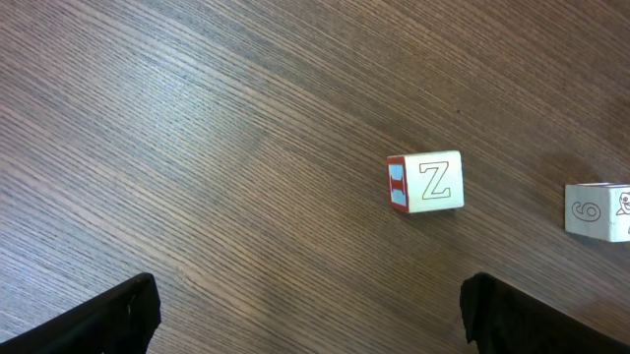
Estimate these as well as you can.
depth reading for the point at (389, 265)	195 mm
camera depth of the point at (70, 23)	174 mm
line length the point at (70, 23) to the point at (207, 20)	74 mm
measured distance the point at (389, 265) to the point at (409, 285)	18 mm
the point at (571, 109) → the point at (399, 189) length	132 mm
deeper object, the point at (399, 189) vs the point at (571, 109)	the point at (571, 109)
